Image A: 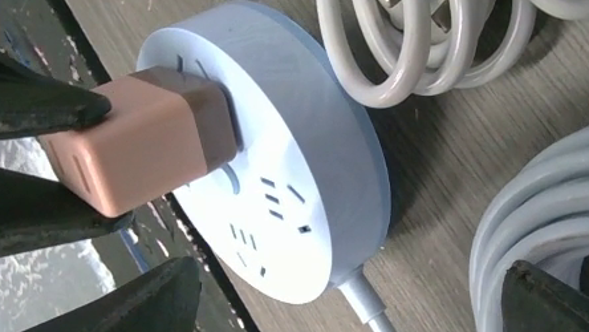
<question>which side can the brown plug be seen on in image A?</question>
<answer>left</answer>
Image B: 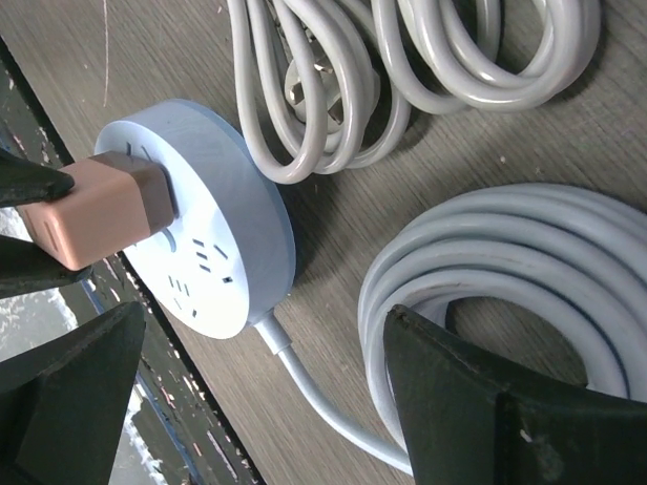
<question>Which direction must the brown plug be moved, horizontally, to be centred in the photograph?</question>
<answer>right</answer>
